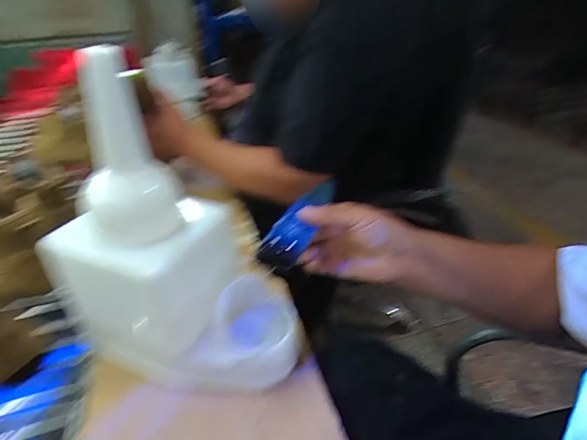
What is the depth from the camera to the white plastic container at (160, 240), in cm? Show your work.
Opposite edges: (79, 49), (292, 370)
True span across the line of sight ~ 38.8 cm
Span in pixels = sqrt((292 - 79)**2 + (370 - 49)**2) = 385 px
Focal length ~ 360 px
Distance from the camera = focal length * true span / span in pixels = 360 * 38.8 / 385 = 36.3 cm
